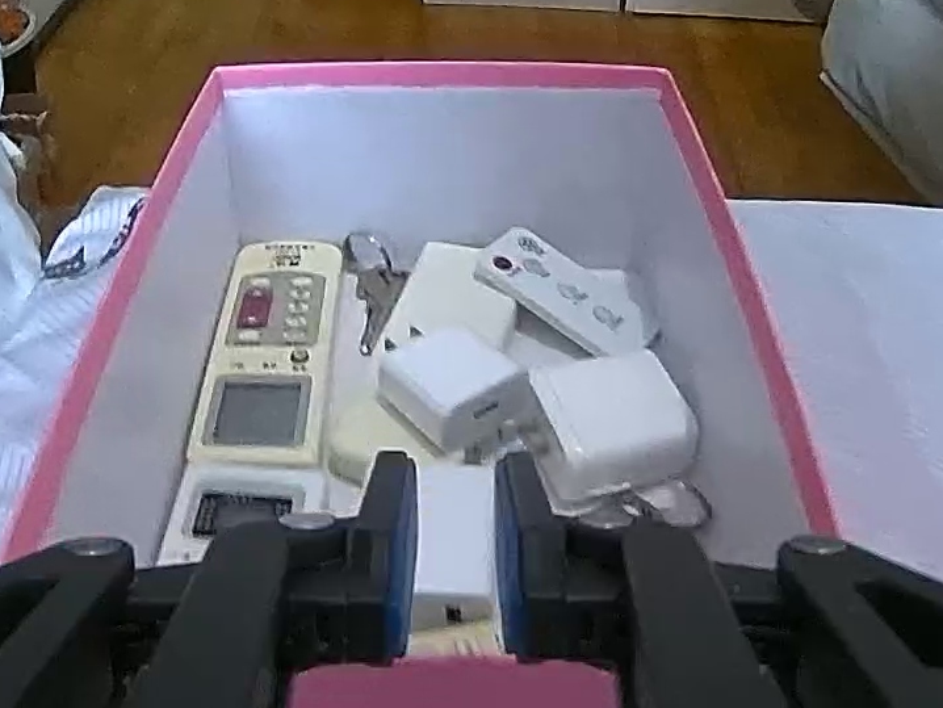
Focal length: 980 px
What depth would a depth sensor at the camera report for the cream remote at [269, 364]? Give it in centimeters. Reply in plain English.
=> The distance between the camera and the cream remote at [269, 364] comes out to 40 cm.
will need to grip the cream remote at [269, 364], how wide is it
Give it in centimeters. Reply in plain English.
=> To fit around the cream remote at [269, 364], the fingers should spread 5 cm.
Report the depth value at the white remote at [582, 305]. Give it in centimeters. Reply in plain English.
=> The estimated depth of the white remote at [582, 305] from the camera is 43 cm.
